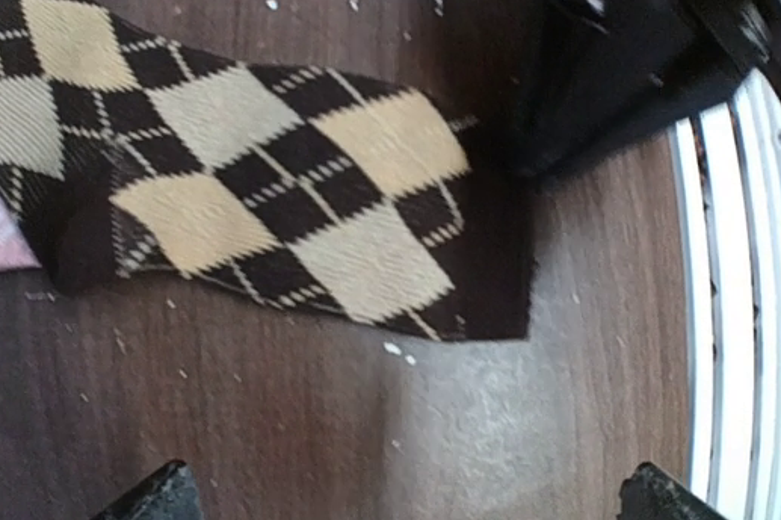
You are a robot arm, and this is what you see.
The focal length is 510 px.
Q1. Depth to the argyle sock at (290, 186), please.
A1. 6.2 inches.

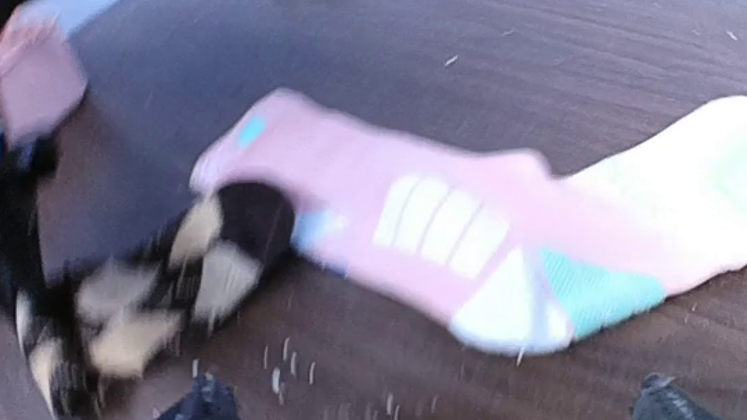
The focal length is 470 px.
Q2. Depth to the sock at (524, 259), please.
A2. 7.3 inches.

